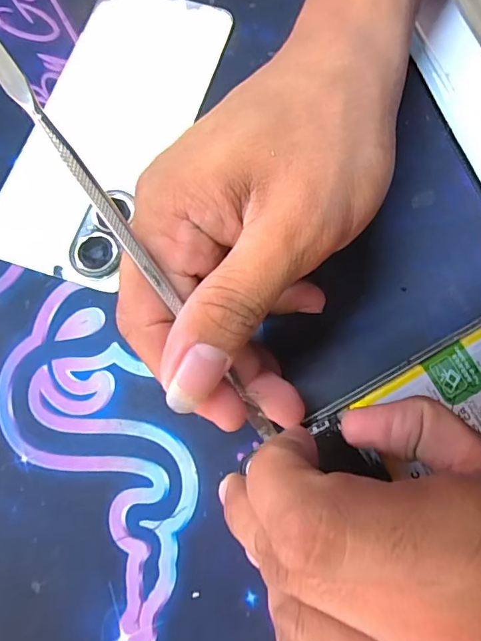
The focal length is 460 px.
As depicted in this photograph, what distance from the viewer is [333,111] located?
13.0 centimetres

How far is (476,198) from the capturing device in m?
0.208

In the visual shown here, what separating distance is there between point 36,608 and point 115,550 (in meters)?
0.034

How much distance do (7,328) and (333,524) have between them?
0.559 ft

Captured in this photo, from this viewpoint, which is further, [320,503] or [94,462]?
[94,462]

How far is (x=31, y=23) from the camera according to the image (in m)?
0.243

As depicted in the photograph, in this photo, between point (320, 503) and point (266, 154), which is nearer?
point (320, 503)

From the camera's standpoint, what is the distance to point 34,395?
0.204 m

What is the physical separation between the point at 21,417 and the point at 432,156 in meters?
0.222

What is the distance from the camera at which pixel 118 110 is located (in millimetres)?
239

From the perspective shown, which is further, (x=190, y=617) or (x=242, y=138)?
(x=190, y=617)

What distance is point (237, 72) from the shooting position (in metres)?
0.235

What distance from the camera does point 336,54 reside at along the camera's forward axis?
0.134 meters

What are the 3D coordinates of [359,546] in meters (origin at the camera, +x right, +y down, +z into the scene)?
(0.025, 0.047, 0.098)

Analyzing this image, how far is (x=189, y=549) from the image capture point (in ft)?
0.617

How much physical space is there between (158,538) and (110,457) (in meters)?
0.037

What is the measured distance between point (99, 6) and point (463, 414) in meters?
0.268

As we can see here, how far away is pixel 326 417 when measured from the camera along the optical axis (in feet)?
0.604

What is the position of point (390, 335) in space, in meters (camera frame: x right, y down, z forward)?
(0.067, 0.006, 0.200)

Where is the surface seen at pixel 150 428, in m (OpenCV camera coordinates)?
(-0.037, 0.045, 0.199)

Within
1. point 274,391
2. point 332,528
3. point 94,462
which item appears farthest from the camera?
point 94,462

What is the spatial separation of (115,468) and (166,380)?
0.073 metres

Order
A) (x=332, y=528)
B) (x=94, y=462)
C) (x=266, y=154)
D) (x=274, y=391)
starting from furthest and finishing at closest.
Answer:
(x=94, y=462) → (x=274, y=391) → (x=266, y=154) → (x=332, y=528)
